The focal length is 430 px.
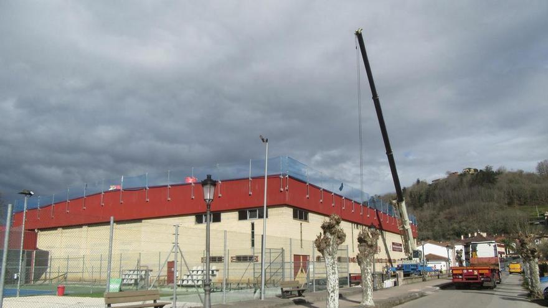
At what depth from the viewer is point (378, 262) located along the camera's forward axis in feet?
158

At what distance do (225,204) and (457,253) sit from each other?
19.6m

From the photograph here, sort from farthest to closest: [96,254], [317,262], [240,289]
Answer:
[96,254]
[317,262]
[240,289]

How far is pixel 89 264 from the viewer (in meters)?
34.4

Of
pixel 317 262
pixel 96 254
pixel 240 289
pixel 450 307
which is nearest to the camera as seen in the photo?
pixel 450 307

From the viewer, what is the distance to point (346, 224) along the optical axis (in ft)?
137

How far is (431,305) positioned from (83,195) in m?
35.3

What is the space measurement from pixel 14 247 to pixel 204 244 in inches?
483

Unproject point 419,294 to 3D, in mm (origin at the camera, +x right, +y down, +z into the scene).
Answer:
(8030, 7772, 23938)

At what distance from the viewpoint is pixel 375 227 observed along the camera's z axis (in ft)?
165

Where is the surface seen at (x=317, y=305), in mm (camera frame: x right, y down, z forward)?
(1886, 6528, 18625)

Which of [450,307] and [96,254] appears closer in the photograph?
[450,307]

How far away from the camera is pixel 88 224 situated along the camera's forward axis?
4075 cm

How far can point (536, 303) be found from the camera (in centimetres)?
1914

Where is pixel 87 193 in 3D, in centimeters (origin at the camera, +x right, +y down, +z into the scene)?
(-1837, 386, 4269)

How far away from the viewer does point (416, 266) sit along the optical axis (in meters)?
42.6

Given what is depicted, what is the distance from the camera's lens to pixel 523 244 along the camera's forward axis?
2533 cm

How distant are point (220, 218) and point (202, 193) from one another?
2599 mm

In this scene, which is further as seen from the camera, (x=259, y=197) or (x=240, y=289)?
(x=259, y=197)

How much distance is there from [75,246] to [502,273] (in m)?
58.9

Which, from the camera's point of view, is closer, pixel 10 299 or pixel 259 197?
pixel 10 299

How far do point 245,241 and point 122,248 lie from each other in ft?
39.6

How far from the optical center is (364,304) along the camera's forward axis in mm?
17172
